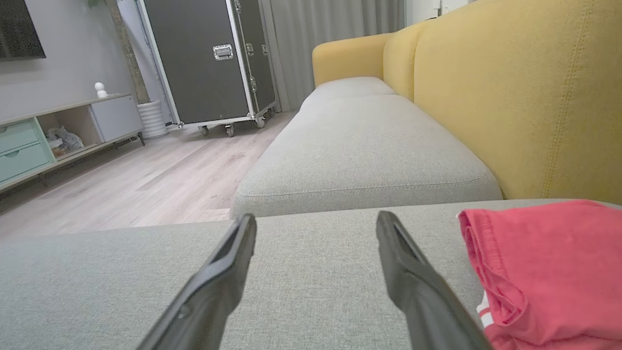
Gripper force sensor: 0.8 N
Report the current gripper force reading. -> The gripper force reading is 0.8 N.
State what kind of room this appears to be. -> It appears to be a living room.
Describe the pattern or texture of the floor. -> Light wood-grain planks
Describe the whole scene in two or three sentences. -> A gripper with two dark grey fingers reaches over a grey sofa seat, with a folded pinkish-red cloth to the right. The sofa has a yellow back, and beyond it are a large black wheeled case, a grey curtain and a potted plant. A low cabinet with mint-green drawers stands along the wall on the left.
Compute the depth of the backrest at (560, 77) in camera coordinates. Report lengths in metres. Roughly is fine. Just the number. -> 0.4
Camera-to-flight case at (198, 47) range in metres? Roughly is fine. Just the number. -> 2.5
